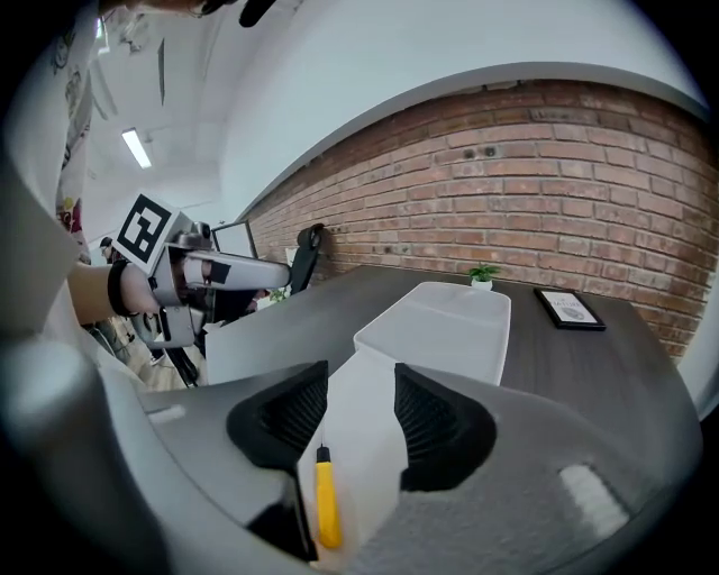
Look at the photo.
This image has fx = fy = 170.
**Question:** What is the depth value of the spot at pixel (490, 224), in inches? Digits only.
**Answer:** 18.5

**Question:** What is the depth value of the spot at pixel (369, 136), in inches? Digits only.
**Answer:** 24.6

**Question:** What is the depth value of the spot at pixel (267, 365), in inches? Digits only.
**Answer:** 12.4

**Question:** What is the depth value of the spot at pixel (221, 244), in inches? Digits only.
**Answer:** 57.5

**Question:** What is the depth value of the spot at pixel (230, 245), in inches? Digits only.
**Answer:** 59.2

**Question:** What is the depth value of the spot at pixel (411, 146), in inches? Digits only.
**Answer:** 21.2

